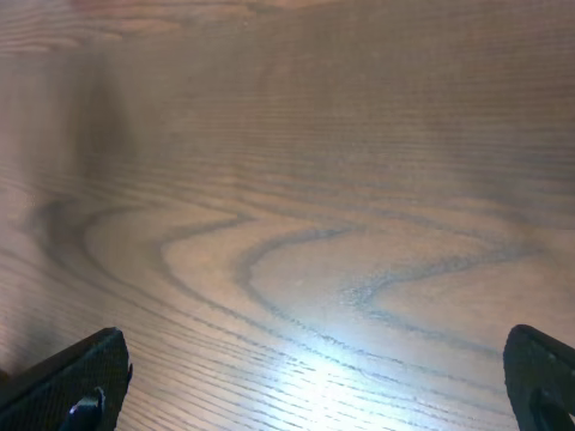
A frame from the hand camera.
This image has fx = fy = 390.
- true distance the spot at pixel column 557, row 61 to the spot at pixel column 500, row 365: 18 cm
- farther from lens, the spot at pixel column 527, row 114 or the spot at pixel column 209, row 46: the spot at pixel column 209, row 46
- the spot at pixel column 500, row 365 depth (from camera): 21 cm
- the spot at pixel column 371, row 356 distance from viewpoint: 24 cm
